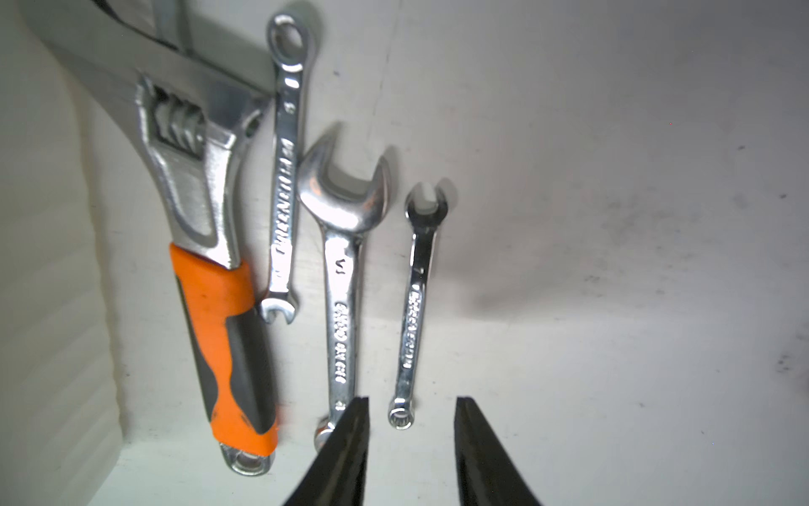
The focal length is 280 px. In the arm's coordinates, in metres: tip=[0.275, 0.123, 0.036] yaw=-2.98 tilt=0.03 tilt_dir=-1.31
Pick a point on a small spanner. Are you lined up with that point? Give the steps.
Small spanner: pixel (416, 302)
Going straight down, the gripper lands at: (405, 348)
Offset right in the picture ≈ 0.005 m
Offset up in the picture ≈ 0.022 m
Picture right, in the arm's axes = (cos(yaw), sin(yaw)) = (cos(-2.98), sin(-2.98)) = (-0.987, -0.161)
Picture up, in the arm's axes = (-sin(yaw), cos(yaw)) = (0.161, -0.987)
Move = offset right × picture right + offset up × picture up = 0.005 × (-0.987, -0.161) + 0.022 × (0.161, -0.987) = (-0.001, -0.023) m
New position = tip + move = (0.275, 0.123) + (-0.001, -0.023) = (0.274, 0.100) m
Distance to move = √((-0.001)² + (-0.023)²) = 0.023 m
Lined up (within 0.02 m)? 0.023 ≥ 0.02, so no
